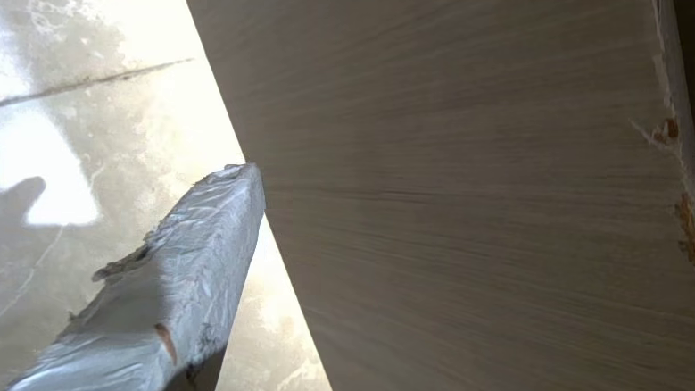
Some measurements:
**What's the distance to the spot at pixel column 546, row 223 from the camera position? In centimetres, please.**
14.4cm

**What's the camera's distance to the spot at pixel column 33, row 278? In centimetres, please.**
50.3cm

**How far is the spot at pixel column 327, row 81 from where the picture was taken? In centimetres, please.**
22.4cm

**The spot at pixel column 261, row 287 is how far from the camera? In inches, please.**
23.0in

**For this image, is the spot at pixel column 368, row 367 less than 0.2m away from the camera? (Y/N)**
N

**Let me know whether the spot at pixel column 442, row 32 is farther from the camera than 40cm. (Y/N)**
N

